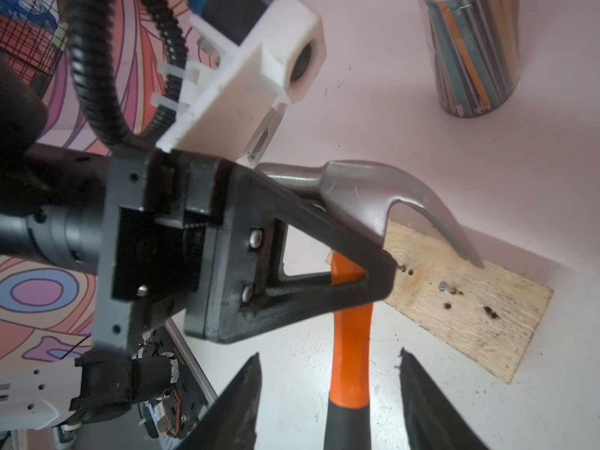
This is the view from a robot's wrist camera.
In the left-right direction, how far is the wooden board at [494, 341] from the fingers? About 13.2 cm right, I think.
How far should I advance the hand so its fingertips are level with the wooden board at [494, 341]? About 8.5 cm.
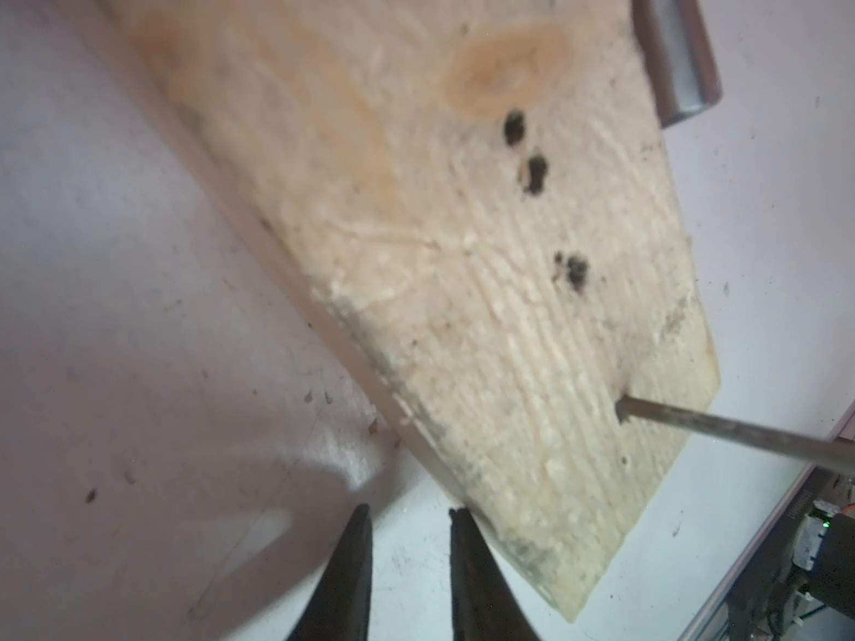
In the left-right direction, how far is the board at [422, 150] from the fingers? About 0.2 cm right, I think.
